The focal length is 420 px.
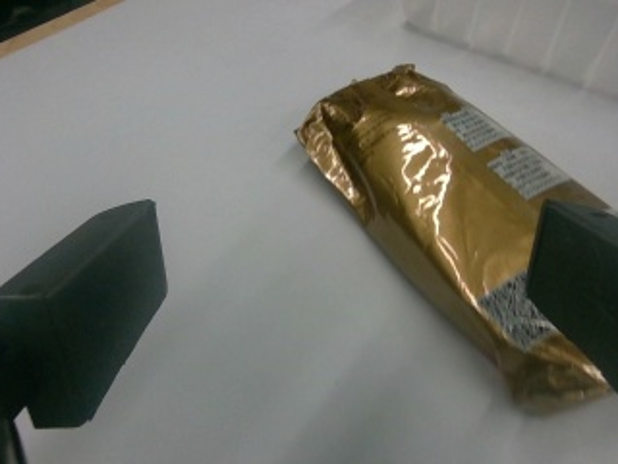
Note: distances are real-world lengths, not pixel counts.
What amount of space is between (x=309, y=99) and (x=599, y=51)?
16.4 cm

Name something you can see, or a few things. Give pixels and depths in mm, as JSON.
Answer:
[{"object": "packet", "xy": [449, 223], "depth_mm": 161}]

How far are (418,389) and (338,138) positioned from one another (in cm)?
11.7

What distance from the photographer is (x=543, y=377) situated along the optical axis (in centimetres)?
13.1

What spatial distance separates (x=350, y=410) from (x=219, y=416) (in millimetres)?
47

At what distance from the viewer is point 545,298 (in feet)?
0.29

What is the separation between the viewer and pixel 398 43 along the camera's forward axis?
29.0cm

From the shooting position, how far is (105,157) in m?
0.24

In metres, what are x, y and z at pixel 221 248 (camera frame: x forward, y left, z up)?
(0.194, 0.040, -0.008)

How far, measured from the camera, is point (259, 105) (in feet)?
0.84

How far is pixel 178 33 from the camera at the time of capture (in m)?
0.31

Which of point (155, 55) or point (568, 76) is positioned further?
point (155, 55)

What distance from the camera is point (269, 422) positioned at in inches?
5.78

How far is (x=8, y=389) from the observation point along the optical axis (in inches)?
2.46

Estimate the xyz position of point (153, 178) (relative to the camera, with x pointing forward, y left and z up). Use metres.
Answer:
(0.224, 0.082, 0.028)

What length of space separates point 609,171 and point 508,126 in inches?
2.18

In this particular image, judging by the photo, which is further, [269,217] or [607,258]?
[269,217]

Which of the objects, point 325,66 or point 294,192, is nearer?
point 294,192
